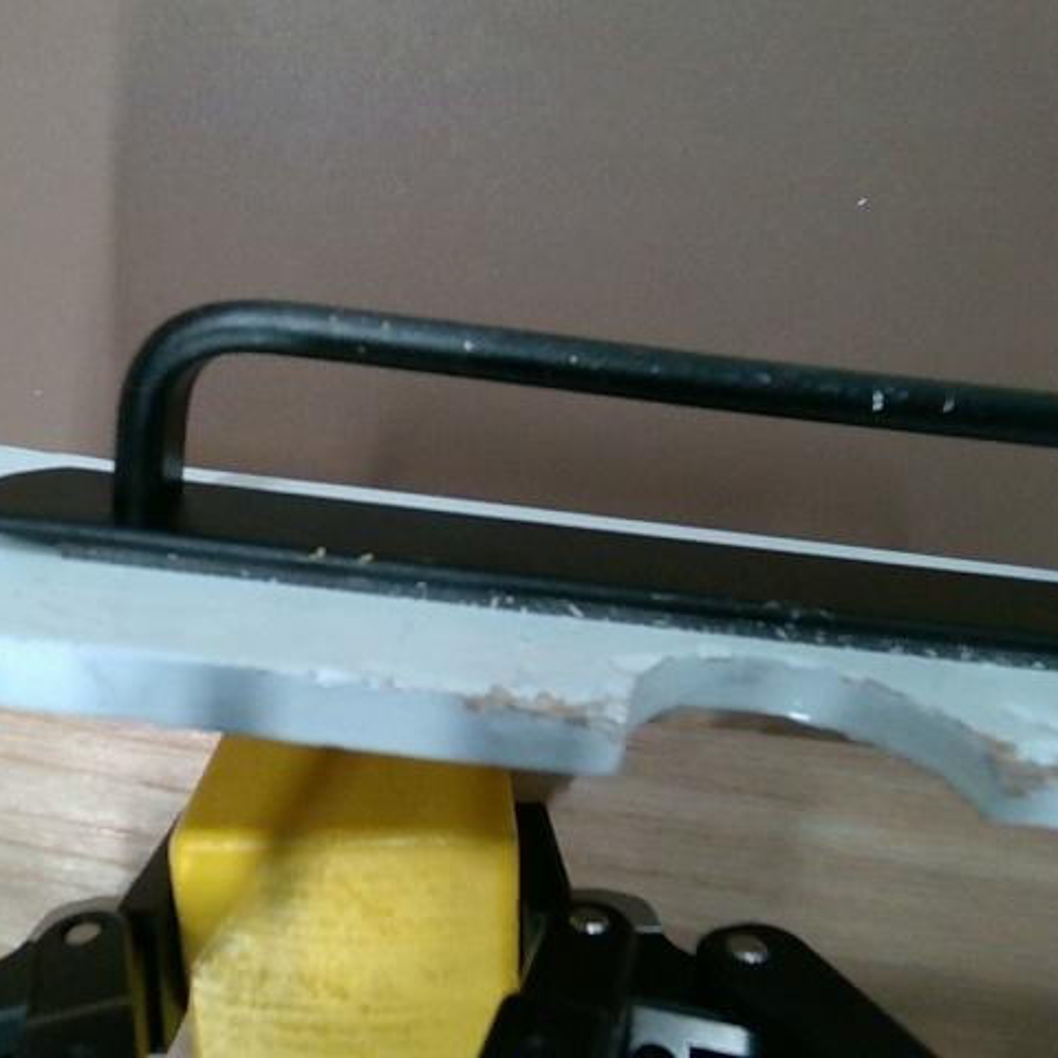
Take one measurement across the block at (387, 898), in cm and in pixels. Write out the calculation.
Real span ≈ 5.0 cm
Edge pixels: (173, 898), (519, 898)
Span in pixels = 519 - 173 = 346 px
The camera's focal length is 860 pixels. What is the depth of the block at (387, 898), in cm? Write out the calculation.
Distance from the camera = focal length · real span / span in pixels = 860 · 5.0 / 346 = 12.4 cm
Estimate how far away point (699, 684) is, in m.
0.10
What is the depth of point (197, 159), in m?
0.24
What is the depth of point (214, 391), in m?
0.27
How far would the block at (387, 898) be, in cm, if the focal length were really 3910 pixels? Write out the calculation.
Distance from the camera = focal length · real span / span in pixels = 3910 · 5.0 / 346 = 56.5 cm
